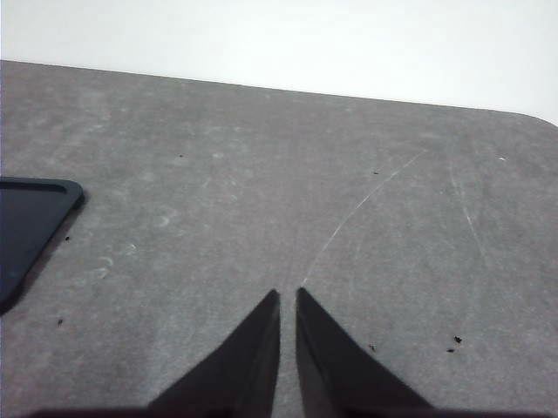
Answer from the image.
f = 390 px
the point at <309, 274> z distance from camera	30.7 centimetres
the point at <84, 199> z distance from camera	35.3 centimetres
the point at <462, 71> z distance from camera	66.8 centimetres
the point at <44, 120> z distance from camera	47.7 centimetres
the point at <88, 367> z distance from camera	22.2 centimetres
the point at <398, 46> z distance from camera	64.6 centimetres
